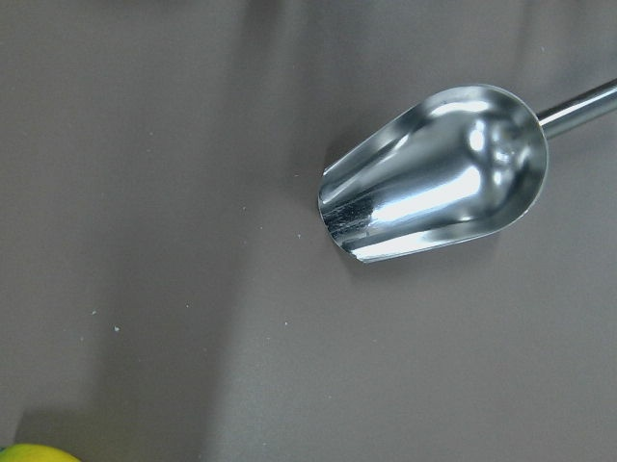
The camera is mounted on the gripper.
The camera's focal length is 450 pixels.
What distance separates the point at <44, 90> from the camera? 306 mm
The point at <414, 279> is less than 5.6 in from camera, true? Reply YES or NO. NO
